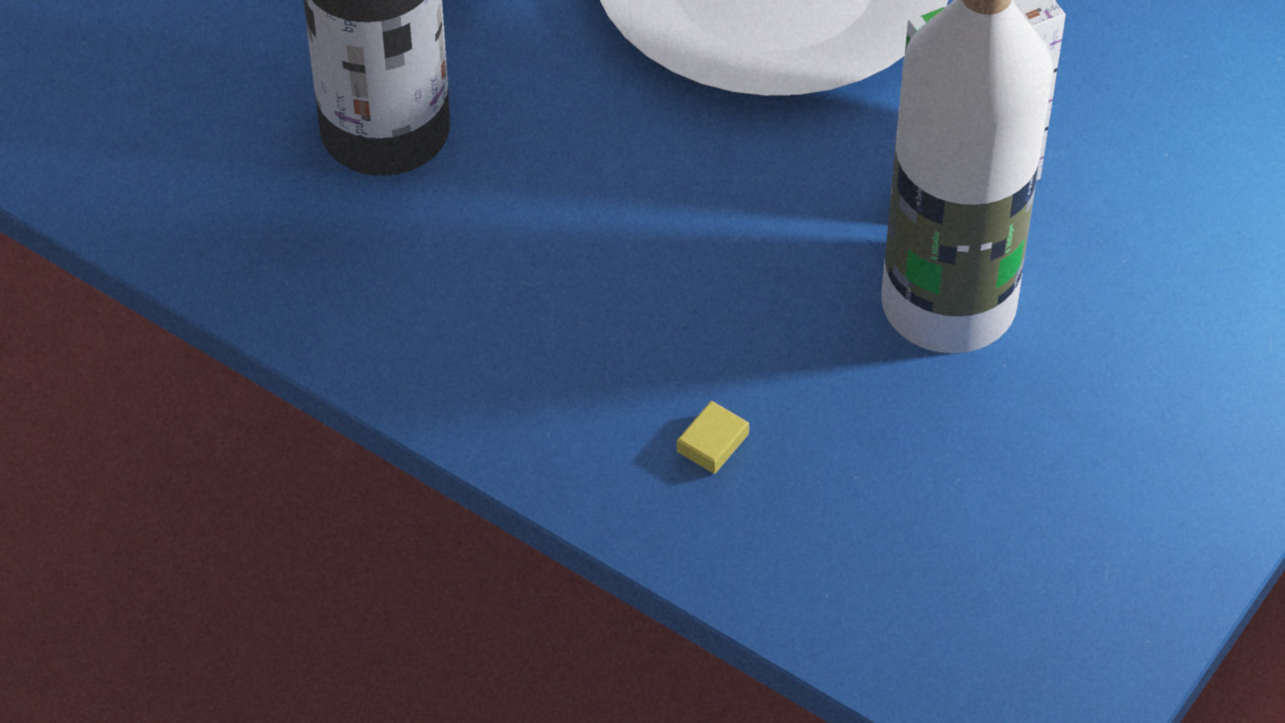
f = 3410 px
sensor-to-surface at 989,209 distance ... 2.06 m
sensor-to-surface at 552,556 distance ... 2.12 m
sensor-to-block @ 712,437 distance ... 2.13 m
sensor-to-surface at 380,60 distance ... 2.17 m
